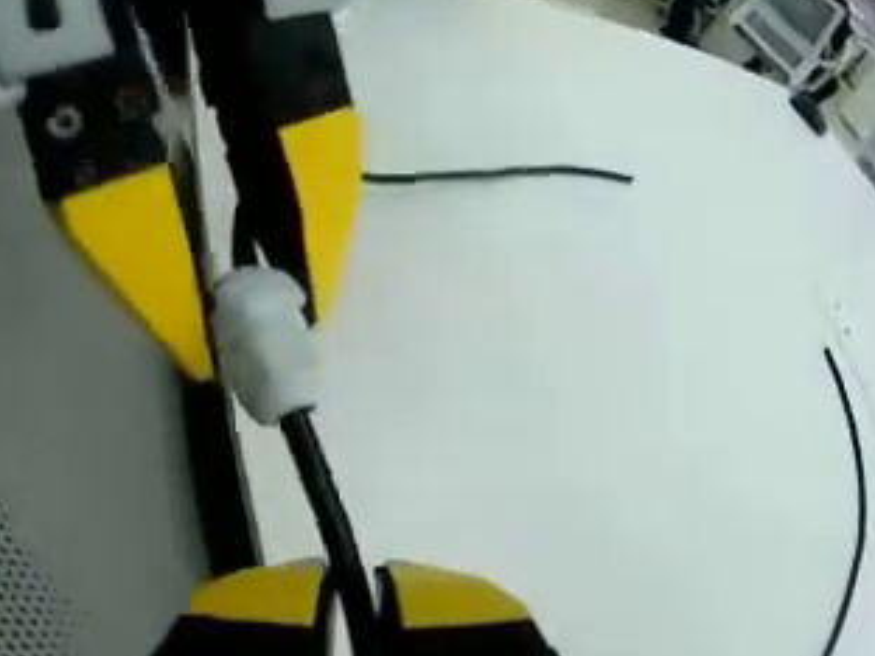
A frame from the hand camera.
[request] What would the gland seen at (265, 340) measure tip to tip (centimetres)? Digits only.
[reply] 3.0
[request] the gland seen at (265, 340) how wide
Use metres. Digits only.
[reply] 0.020
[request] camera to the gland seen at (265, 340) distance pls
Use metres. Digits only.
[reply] 0.109
